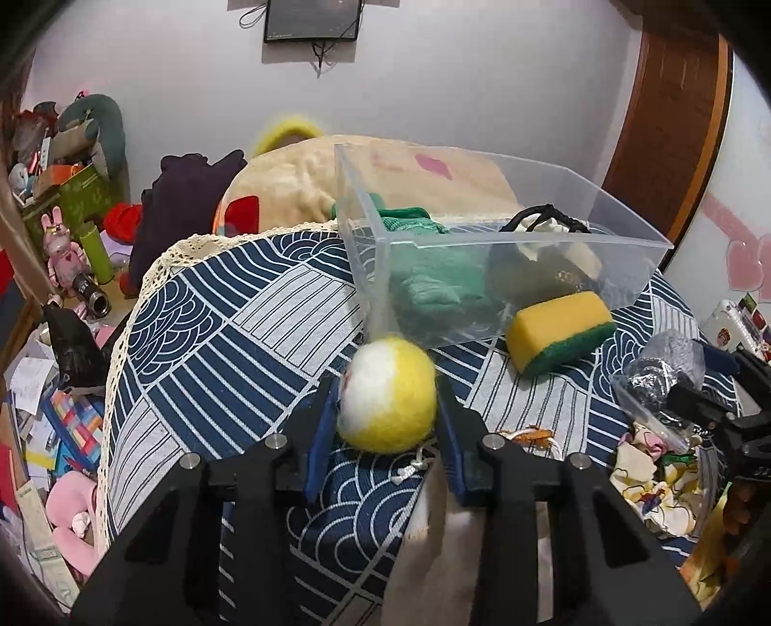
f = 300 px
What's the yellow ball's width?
approx. 1.4 inches
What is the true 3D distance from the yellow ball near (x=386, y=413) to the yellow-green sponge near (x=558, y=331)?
approx. 3.9 inches
